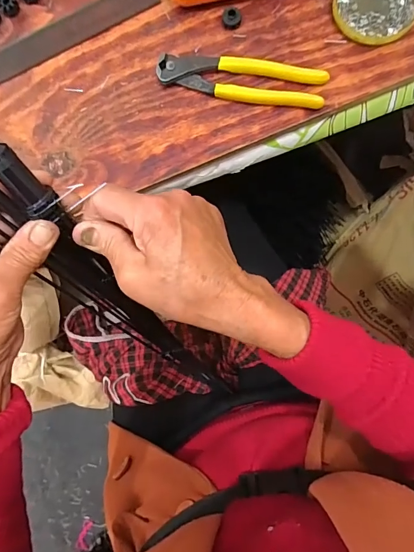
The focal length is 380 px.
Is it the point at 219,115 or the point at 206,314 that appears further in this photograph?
the point at 219,115

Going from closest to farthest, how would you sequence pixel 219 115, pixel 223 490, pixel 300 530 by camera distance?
pixel 300 530 < pixel 223 490 < pixel 219 115

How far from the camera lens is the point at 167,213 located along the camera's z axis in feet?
0.766

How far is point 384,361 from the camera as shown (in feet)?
0.831

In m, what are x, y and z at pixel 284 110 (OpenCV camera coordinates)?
(0.077, -0.165, 0.375)

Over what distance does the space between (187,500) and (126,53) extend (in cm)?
44.7

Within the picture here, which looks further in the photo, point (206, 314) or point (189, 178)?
point (189, 178)

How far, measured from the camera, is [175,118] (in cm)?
38.3

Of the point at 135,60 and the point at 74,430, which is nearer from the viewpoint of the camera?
the point at 135,60

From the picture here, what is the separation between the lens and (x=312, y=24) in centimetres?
38.3

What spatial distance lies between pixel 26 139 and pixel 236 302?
306 millimetres

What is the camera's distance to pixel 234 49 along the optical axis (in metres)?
0.387

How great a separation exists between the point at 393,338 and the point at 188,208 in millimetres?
913

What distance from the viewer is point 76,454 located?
43.93 inches

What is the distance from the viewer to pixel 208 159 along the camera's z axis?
0.379 metres

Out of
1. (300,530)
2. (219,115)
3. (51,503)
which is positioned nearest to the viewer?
(300,530)

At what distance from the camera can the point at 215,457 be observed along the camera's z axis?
36.4 cm

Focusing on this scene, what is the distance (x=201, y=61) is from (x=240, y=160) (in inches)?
4.00

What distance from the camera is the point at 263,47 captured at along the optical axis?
38.4 cm

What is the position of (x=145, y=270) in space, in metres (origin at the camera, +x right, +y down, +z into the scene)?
(-0.039, -0.004, 0.236)

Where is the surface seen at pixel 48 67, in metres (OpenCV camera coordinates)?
(-0.168, -0.222, 0.399)

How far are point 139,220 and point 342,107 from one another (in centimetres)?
26.7

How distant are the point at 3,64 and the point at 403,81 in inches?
16.40
